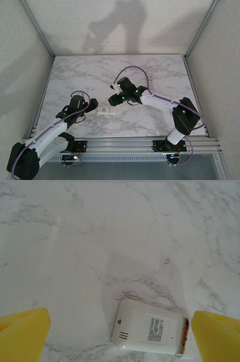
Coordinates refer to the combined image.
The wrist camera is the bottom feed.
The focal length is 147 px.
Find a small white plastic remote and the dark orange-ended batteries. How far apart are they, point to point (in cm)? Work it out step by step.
Small white plastic remote: pixel (146, 330), depth: about 16.5 cm
Dark orange-ended batteries: pixel (185, 332), depth: about 19.8 cm
Difference in the image plane: about 6.1 cm
Depth difference = 19.8 - 16.5 = 3.3 cm
Total distance = sqrt(difference in the image plane^2 + depth difference^2) = sqrt(6.1^2 + 3.3^2) = 6.9 cm
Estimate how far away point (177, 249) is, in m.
0.23
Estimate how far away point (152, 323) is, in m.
0.17
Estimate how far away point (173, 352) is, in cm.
18.6
